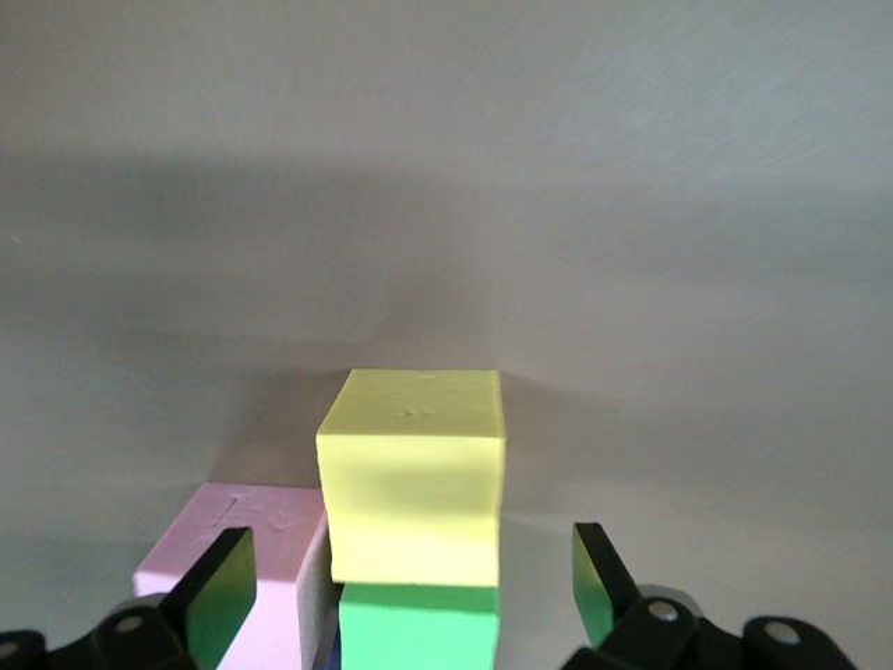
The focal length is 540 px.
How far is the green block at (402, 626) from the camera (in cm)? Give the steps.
True size ≈ 5.7 cm
Edges: (339, 626), (498, 626)
Size in the image = 498 − 339 = 159 px
Depth = focal length × true size ÷ size in the image = 540 × 5.7 ÷ 159 = 19.4 cm
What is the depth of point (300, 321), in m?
0.225
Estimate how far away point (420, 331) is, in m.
0.224
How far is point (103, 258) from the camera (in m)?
0.221
